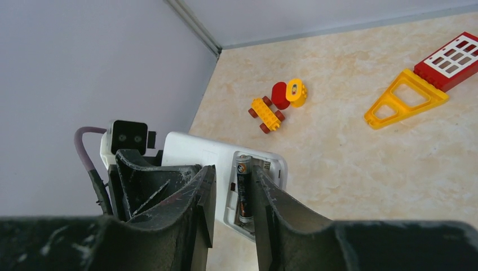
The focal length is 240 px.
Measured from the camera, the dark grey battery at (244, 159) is 6 inches away.
